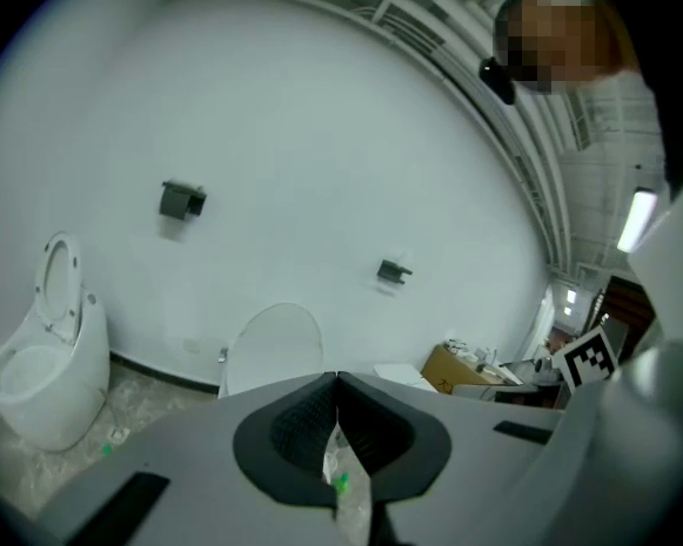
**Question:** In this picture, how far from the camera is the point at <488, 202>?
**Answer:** About 1.25 metres

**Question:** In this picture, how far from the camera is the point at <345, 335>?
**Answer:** About 1.03 metres

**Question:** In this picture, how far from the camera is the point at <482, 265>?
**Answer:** About 1.38 metres

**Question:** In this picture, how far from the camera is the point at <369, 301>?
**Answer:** About 1.04 metres

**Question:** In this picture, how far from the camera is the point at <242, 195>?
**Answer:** About 0.70 metres

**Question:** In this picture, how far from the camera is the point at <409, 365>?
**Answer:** About 1.14 metres

